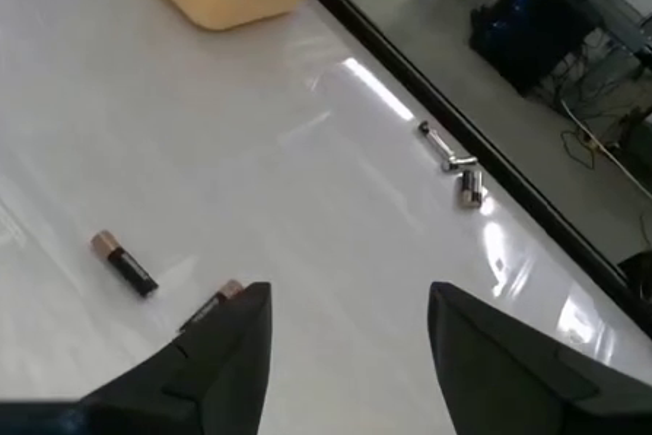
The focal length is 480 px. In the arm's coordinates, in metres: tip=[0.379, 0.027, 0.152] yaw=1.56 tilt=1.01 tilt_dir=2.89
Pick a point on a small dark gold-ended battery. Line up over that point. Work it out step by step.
Small dark gold-ended battery: pixel (107, 248)
Spot straight below the gripper: (211, 432)
Error right in the image ≈ -0.070 m
Error up in the image ≈ 0.084 m
Image right, in the arm's axes = (cos(yaw), sin(yaw)) = (cos(1.56), sin(1.56)) = (0.011, 1.000)
Image up, in the arm's axes = (-sin(yaw), cos(yaw)) = (-1.000, 0.011)
Move = error right · image right + error up · image up = -0.070 · (0.011, 1.000) + 0.084 · (-1.000, 0.011) = (-0.085, -0.069) m
Goal = tip + move = (0.379, 0.027) + (-0.085, -0.069) = (0.294, -0.042) m
Length of the move = √((-0.085)² + (-0.069)²) = 0.109 m
Lined up before the move (within 0.02 m)? 0.109 ≥ 0.02, so no
